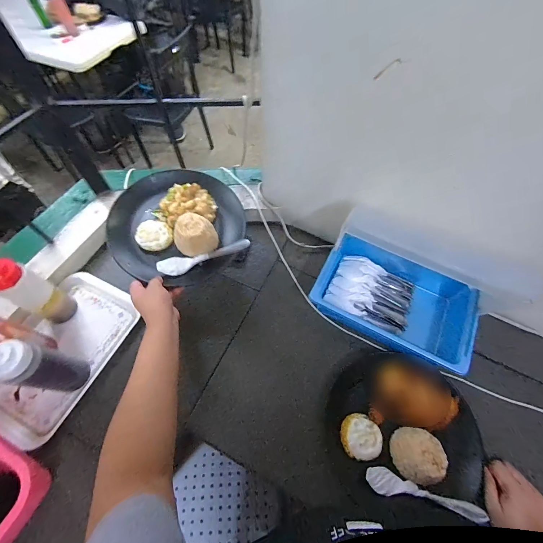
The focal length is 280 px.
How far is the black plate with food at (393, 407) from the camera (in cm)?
49.8
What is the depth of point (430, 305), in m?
0.573
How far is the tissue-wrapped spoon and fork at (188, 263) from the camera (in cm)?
57.5
